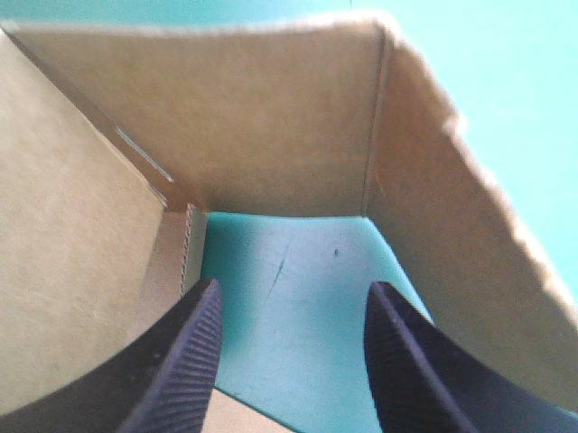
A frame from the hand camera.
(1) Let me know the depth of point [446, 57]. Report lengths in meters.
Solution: Point [446, 57] sits about 0.296 m away.
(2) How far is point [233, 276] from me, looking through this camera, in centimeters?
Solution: 29.1 cm or so.
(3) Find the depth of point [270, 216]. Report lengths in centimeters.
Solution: 29.4 cm or so.
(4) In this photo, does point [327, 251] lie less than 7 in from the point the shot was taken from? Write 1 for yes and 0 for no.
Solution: 0
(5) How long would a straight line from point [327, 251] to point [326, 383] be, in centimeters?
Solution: About 8.0 cm, straight-line.
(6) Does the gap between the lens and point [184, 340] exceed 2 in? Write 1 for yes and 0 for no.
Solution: 1
